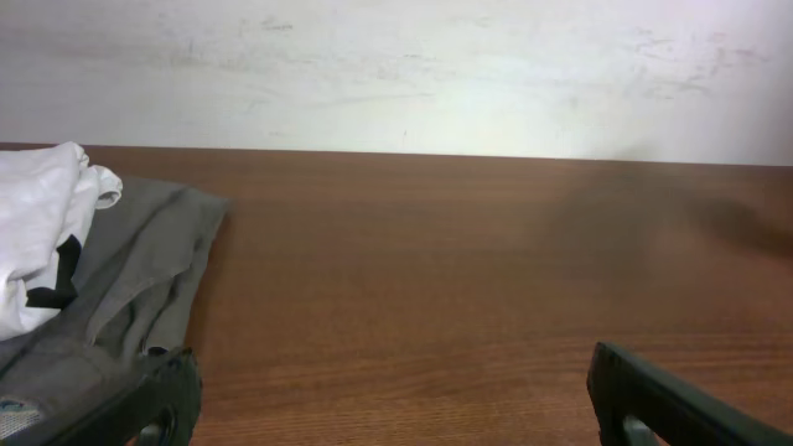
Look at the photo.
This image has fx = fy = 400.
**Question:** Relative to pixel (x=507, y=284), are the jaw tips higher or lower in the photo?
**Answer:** lower

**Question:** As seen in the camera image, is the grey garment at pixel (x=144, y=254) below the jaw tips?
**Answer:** no

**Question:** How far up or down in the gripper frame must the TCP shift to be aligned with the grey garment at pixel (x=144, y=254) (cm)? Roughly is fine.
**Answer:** down 8

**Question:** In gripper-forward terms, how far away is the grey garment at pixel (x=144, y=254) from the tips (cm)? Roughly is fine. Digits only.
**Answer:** 19

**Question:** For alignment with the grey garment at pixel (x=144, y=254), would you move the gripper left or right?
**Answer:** left

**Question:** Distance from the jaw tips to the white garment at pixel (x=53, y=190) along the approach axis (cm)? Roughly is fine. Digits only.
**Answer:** 20

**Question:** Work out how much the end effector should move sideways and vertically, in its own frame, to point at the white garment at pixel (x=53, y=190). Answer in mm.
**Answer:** left 247 / down 32

